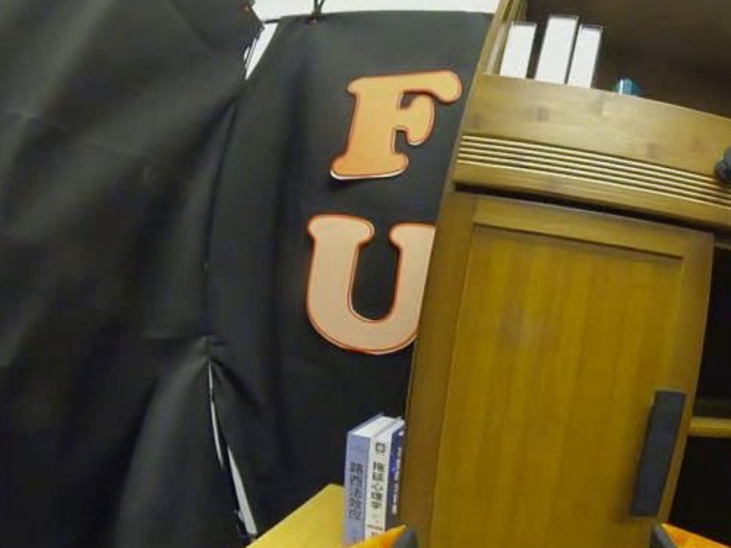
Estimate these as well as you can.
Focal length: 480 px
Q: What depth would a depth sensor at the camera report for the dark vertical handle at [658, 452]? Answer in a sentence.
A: The distance between the camera and the dark vertical handle at [658, 452] comes out to 33.5 centimeters.
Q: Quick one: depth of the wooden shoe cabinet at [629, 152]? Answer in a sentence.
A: The wooden shoe cabinet at [629, 152] is at a depth of 40.6 centimeters.
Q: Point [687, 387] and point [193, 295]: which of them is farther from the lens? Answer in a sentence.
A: In this photo, of point [687, 387] and point [193, 295], the more distant one is point [193, 295].
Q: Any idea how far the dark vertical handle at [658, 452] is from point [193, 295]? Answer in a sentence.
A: The Euclidean distance from the dark vertical handle at [658, 452] to point [193, 295] measures 93.0 centimeters.
